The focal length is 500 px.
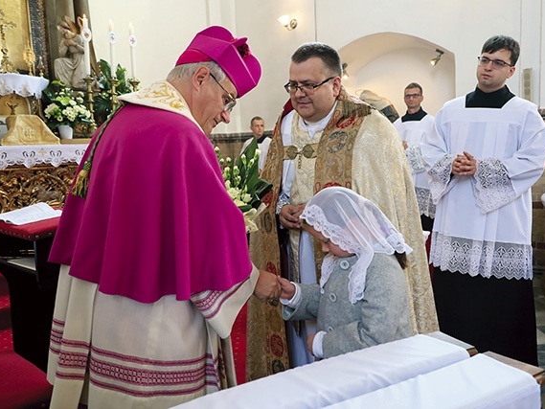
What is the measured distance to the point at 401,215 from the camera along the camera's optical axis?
250 centimetres

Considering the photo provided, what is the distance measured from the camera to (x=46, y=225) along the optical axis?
90.9 inches

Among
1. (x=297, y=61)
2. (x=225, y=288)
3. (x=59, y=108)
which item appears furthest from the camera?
(x=59, y=108)

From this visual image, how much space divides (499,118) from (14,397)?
3258mm

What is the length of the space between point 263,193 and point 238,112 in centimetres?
792

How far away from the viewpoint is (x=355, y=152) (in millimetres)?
2525

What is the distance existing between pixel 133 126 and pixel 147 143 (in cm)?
9

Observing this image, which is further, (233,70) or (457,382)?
(233,70)

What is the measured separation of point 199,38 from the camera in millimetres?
1820

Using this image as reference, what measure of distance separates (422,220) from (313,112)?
365cm

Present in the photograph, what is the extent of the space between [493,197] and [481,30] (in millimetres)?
4632

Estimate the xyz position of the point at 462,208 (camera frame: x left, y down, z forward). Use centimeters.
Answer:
(-133, 3, 349)

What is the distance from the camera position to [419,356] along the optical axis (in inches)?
50.7

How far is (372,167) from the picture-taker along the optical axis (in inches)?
98.7

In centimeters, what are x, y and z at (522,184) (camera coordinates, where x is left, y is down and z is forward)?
(-165, -13, 329)

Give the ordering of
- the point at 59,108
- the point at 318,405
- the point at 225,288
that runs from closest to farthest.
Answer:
the point at 318,405
the point at 225,288
the point at 59,108

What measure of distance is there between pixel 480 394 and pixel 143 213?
1028 millimetres

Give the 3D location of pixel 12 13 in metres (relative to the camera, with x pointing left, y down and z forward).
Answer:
(3.45, -2.53, 6.75)

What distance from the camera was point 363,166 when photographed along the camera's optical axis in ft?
8.22

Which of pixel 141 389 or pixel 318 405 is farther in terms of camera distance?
pixel 141 389

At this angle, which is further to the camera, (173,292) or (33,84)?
(33,84)

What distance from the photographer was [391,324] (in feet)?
5.94

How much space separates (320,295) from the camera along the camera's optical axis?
218 cm
